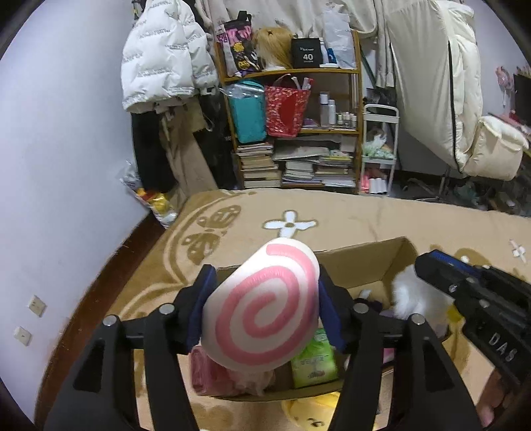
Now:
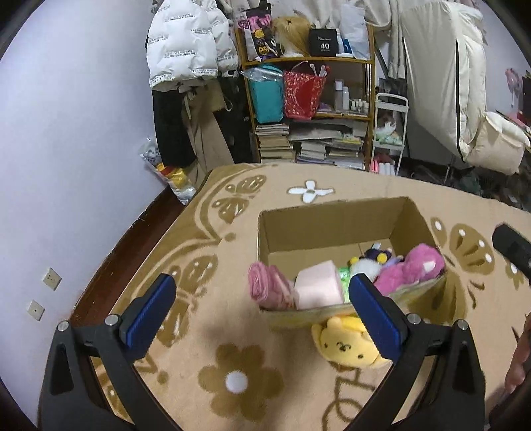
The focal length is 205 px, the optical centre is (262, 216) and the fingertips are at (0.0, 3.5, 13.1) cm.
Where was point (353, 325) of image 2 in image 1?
[328, 402]
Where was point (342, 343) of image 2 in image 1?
[313, 419]
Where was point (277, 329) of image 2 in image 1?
[242, 401]
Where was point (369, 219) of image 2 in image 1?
[356, 266]
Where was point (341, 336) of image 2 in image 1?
[313, 412]
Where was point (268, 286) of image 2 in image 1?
[211, 377]
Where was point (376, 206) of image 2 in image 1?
[366, 252]
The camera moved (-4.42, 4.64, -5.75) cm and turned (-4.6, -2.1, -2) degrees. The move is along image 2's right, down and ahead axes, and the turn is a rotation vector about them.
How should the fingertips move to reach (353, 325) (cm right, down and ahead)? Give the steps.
In image 1: (328, 402)
Lens distortion: too large to triangulate
Depth by eye ≈ 20.5 cm
Right of the camera ≈ 11.0 cm
Down from the camera ≈ 13.2 cm
Offset = (right, down, depth) - fingertips = (11.0, 13.2, 20.5) - (0.0, 3.5, 13.1) = (11.0, 9.7, 7.4) cm
Between the fingers? no
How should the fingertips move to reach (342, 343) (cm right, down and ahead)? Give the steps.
In image 1: (313, 419)
Lens distortion: too large to triangulate
Depth by eye ≈ 19.5 cm
Right of the camera ≈ 9.4 cm
Down from the camera ≈ 15.0 cm
Offset = (right, down, depth) - fingertips = (9.4, 15.0, 19.5) - (0.0, 3.5, 13.1) = (9.4, 11.5, 6.4) cm
Between the fingers? no
